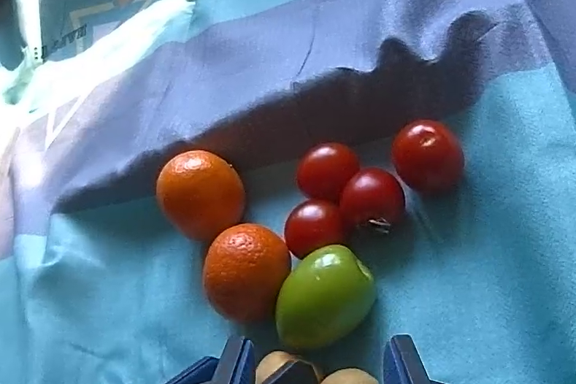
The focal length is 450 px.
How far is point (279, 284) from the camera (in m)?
0.18
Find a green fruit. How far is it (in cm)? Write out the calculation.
Position in the image: (330, 293)
Endpoints: (282, 340), (360, 262)
Span in pixels = √((360 - 282)² + (340 - 262)²) = 110 px
Actual span ≈ 4.3 cm
Distance = focal length · actual span / span in pixels = 450 · 4.3 / 110 = 17.6 cm
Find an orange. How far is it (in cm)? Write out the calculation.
Position in the image: (201, 190)
Endpoints: (166, 217), (233, 169)
Span in pixels = √((233 - 166)² + (217 - 169)²) = 82 px
Actual span ≈ 4.0 cm
Distance = focal length · actual span / span in pixels = 450 · 4.0 / 82 = 22.0 cm
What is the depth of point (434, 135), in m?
0.17
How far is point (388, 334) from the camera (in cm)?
17.3
